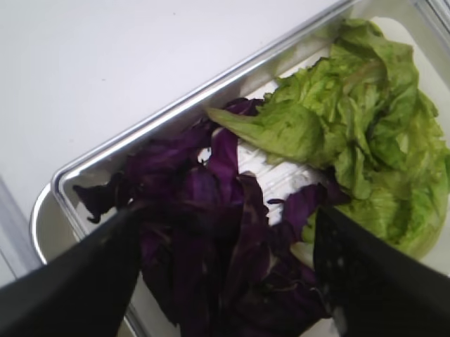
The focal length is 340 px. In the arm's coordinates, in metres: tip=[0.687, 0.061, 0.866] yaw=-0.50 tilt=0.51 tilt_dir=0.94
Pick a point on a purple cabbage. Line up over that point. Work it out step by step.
Purple cabbage: at (211, 232)
Spot straight below the gripper: (220, 223)
Error right in the image ≈ -0.004 m
Error up in the image ≈ -0.003 m
Image right, in the arm's axes = (cos(yaw), sin(yaw)) = (cos(-0.50), sin(-0.50)) = (0.878, -0.479)
Image up, in the arm's axes = (-sin(yaw), cos(yaw)) = (0.479, 0.878)
Move = error right · image right + error up · image up = -0.004 · (0.878, -0.479) + (-0.003) · (0.479, 0.878) = (-0.005, -0.001) m
Target = tip + move = (0.687, 0.061) + (-0.005, -0.001) = (0.682, 0.060) m
Length of the move = √((-0.005)² + (-0.001)²) = 0.005 m
Lined up already (within 0.02 m)? 0.005 < 0.02, so yes
